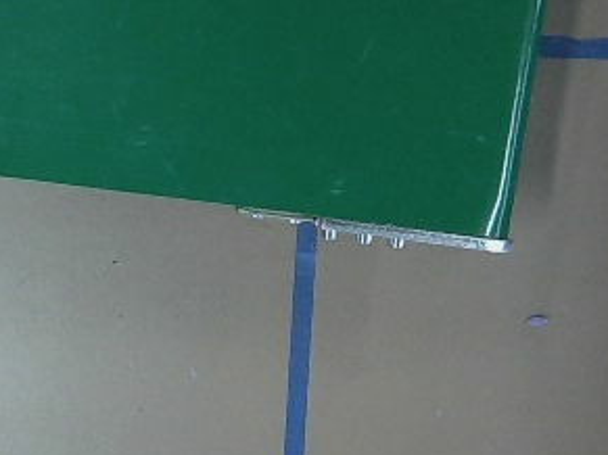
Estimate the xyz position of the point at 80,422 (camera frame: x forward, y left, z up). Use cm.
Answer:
(47.7, 11.2, -9.8)

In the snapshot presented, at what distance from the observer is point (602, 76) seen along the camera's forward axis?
0.47 meters

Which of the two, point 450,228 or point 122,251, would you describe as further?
point 122,251

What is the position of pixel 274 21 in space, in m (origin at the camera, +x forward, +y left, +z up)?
(0.389, 0.012, 0.083)

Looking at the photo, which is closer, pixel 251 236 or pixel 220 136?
pixel 220 136

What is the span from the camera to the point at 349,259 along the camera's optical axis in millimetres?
477

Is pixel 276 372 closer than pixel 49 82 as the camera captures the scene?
No

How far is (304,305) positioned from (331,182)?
99mm

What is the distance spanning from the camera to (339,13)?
0.39m

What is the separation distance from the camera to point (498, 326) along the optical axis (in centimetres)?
48.8

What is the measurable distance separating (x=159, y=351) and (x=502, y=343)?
169 millimetres

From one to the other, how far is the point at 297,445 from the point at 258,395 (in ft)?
0.11

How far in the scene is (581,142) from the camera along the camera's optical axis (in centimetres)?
47.9

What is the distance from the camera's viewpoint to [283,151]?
39.5 cm

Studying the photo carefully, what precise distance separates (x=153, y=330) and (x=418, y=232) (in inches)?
5.80

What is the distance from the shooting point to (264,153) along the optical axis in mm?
395

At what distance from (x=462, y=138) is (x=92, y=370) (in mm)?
213

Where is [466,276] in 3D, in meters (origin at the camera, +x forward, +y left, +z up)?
(0.483, -0.079, -0.024)

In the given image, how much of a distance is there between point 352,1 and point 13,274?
0.692 feet

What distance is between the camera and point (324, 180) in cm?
39.8

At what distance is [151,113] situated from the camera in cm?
38.9
